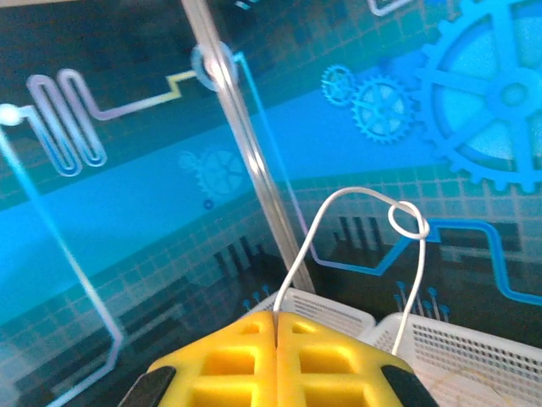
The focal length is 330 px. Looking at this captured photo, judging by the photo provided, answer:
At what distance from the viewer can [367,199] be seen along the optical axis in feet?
2.357

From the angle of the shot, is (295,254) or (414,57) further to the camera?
(295,254)

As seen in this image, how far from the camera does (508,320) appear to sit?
59.5 cm

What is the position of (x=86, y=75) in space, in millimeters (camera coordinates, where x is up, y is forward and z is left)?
(274, 687, 388)

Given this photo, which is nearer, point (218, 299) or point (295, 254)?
point (218, 299)

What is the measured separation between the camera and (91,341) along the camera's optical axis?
2.281ft

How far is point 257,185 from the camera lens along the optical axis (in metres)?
0.934

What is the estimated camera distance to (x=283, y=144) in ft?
2.752

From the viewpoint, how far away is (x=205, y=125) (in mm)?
846

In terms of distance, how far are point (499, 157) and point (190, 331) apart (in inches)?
29.34

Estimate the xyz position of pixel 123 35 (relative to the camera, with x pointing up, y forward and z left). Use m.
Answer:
(0.380, 0.727, 0.330)

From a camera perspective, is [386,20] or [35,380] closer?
[386,20]

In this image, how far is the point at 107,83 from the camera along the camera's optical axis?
71.0 cm

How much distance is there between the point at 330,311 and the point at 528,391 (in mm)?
401

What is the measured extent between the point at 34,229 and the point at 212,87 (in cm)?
51.5

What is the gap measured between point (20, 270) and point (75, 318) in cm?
14.1

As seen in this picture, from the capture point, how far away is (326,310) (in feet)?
2.743
